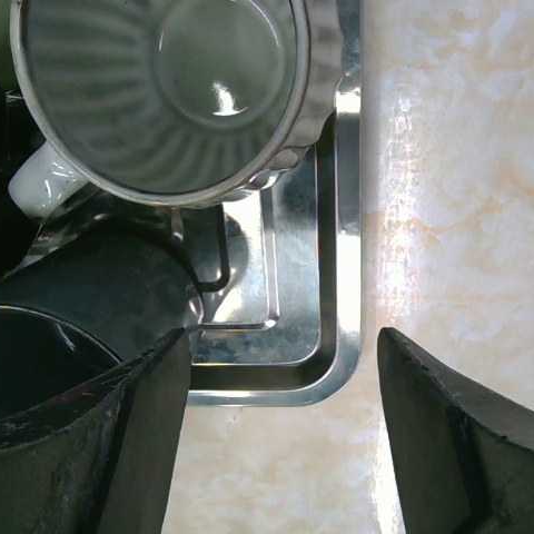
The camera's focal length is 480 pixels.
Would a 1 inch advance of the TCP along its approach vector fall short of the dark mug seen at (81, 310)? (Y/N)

N

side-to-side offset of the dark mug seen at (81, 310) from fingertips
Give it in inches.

Should be 2.7 inches to the left.

